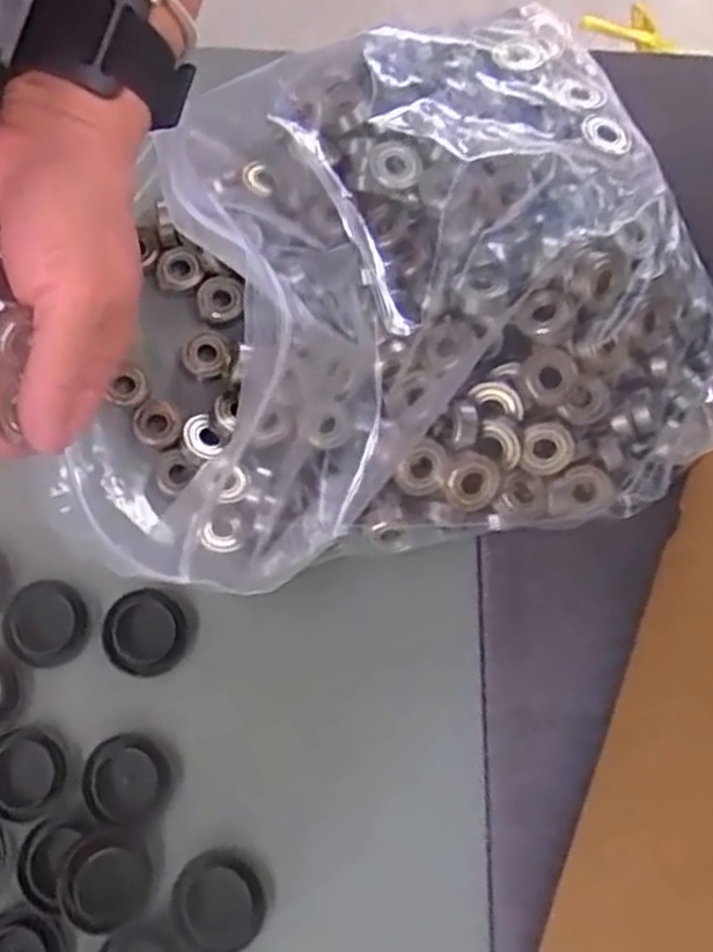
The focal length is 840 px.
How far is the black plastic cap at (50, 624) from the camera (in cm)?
32.6
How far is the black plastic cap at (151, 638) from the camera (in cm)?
32.4
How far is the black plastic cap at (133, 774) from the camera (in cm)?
30.8
